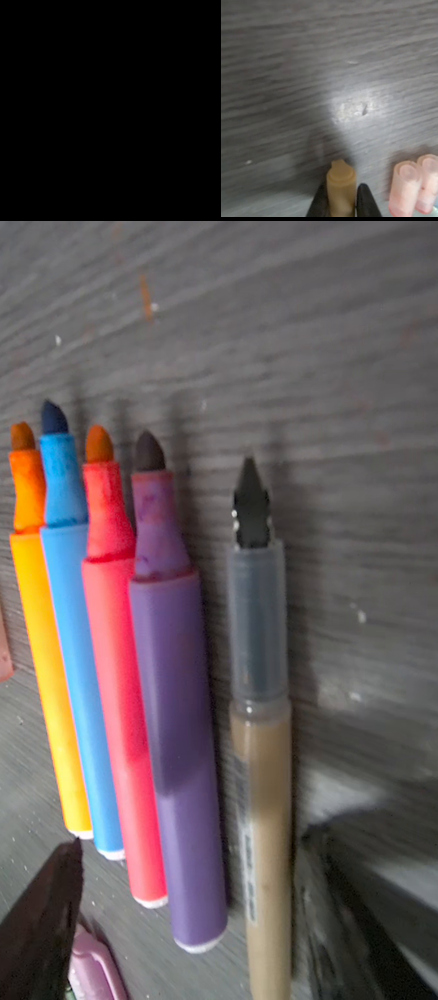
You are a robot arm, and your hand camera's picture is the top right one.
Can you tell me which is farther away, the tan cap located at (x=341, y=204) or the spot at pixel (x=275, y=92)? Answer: The more distant is the tan cap located at (x=341, y=204).
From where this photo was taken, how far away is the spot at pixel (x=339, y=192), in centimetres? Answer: Around 8.3 cm.
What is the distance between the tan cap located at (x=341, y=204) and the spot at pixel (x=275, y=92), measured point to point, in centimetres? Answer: Around 5.6 cm.
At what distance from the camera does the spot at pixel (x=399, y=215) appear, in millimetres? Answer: 115 mm or so.
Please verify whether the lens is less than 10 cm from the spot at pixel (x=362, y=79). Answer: Yes
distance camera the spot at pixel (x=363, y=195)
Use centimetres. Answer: Somewhere near 8.5 cm.
